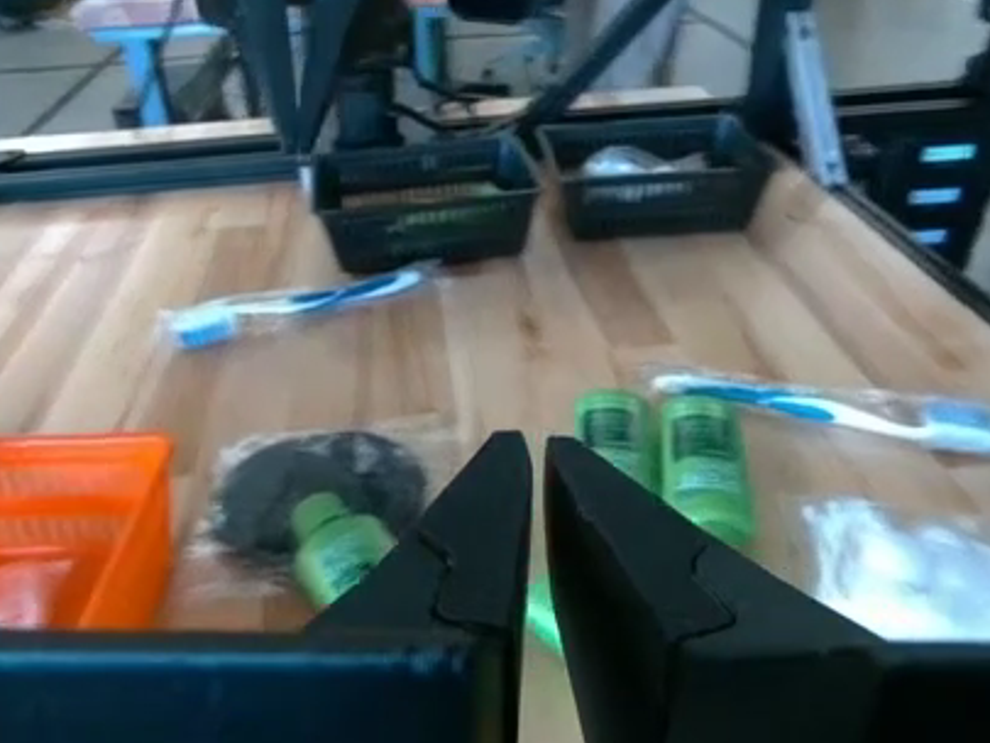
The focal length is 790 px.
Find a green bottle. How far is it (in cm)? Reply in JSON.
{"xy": [345, 538], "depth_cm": 31.1}
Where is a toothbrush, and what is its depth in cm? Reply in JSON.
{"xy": [238, 316], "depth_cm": 49.5}
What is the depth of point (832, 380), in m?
0.421
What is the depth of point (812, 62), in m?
0.654
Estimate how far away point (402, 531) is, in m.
0.345
